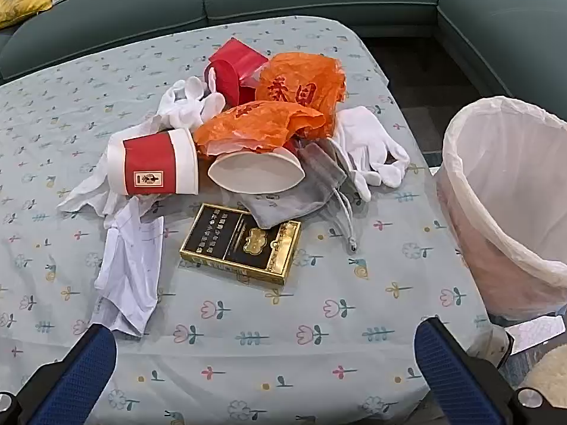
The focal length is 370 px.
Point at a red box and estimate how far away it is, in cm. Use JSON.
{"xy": [234, 66], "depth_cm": 41.3}
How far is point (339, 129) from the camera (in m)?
0.34
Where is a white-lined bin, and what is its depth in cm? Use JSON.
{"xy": [538, 205], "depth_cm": 41.5}
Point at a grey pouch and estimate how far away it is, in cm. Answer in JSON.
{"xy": [291, 202], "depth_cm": 33.0}
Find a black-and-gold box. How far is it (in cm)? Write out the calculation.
Pixel: (242, 241)
Edges: (190, 229), (293, 254)
Span in the image = √((293 − 190)² + (254 − 229)²) = 106 px
Actual span ≈ 9.3 cm
Depth = focal length × actual span / span in the image = 370 × 9.3 / 106 = 32.5 cm
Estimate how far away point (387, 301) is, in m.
0.27
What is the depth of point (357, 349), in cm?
25.5
